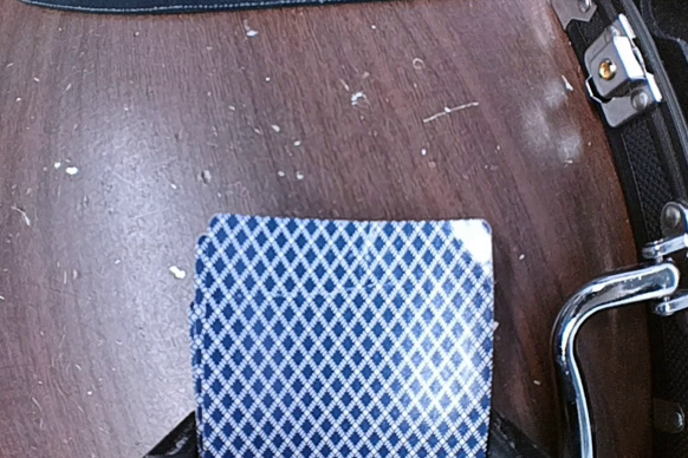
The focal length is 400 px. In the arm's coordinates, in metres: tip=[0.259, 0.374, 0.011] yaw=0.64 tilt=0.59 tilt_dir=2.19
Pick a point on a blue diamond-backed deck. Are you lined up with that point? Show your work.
Blue diamond-backed deck: at (341, 333)
Where the gripper would land: (344, 434)
Error right in the image ≈ -0.001 m
Error up in the image ≈ 0.029 m
Image right, in the arm's axes = (cos(yaw), sin(yaw)) = (cos(0.64), sin(0.64)) = (0.802, 0.597)
Image up, in the arm's axes = (-sin(yaw), cos(yaw)) = (-0.597, 0.802)
Move = error right × image right + error up × image up = -0.001 × (0.802, 0.597) + 0.029 × (-0.597, 0.802) = (-0.018, 0.023) m
Target = tip + move = (0.259, 0.374) + (-0.018, 0.023) = (0.241, 0.397) m
Distance to move = √((-0.018)² + 0.023²) = 0.029 m
Lined up (within 0.02 m)? 0.029 ≥ 0.02, so no
